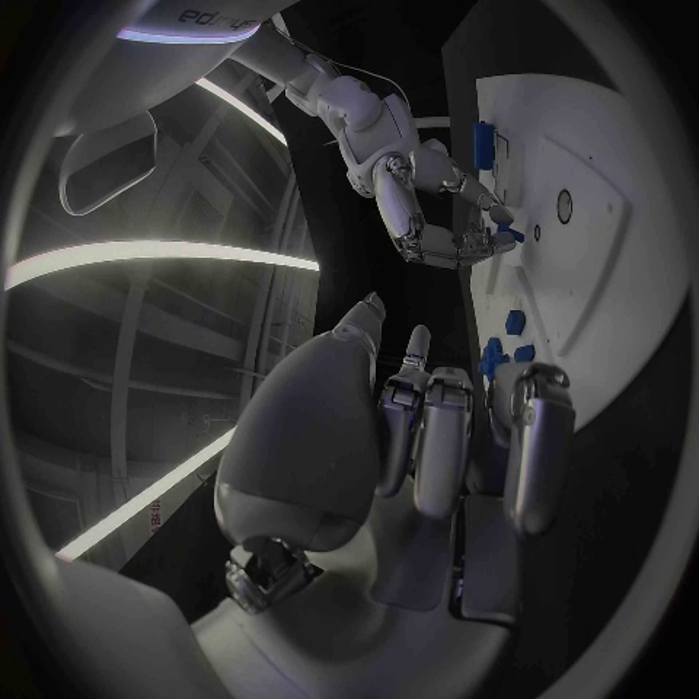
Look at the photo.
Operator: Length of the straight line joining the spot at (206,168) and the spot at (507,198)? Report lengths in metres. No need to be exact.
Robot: 3.11 metres
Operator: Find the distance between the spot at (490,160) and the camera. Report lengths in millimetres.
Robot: 196 millimetres
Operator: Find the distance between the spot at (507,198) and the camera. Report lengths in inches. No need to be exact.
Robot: 6 inches
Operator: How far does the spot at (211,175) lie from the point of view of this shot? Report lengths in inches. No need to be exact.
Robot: 72 inches
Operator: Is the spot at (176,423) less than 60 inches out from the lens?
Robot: Nope
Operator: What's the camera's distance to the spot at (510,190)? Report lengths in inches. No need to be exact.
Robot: 6 inches
